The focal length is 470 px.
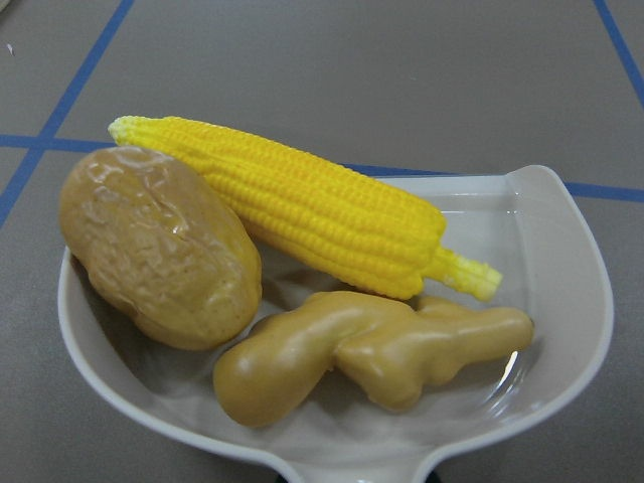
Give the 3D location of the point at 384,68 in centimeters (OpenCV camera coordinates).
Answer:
(4.5, -12.7, 33.8)

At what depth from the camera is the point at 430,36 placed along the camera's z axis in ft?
1.189

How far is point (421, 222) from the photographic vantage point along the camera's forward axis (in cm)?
19.3

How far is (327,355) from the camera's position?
0.174 m

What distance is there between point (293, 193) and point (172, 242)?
5.6 cm

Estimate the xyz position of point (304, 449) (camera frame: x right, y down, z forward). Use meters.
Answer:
(-0.007, 0.082, 0.187)

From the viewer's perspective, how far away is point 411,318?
0.596 ft

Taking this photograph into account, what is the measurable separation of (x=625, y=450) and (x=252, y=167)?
0.650 ft

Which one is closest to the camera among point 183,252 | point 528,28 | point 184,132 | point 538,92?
point 183,252

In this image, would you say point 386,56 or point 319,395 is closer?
point 319,395

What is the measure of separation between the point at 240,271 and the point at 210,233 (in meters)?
0.017

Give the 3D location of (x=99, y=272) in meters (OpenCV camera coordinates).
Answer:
(-0.078, 0.010, 0.162)

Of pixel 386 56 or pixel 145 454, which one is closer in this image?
pixel 145 454

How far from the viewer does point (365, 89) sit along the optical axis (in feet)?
1.065

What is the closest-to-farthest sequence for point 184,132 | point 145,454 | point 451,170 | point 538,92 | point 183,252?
point 183,252 < point 145,454 < point 184,132 < point 451,170 < point 538,92

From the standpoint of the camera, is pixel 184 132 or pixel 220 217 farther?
pixel 184 132

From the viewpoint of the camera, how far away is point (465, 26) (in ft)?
1.221

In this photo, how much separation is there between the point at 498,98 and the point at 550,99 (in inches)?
1.45

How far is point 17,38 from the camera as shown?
349 millimetres

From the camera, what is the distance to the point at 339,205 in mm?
194

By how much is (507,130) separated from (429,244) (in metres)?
0.155

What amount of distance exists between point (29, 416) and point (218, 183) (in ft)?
0.416

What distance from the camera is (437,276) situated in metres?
0.199
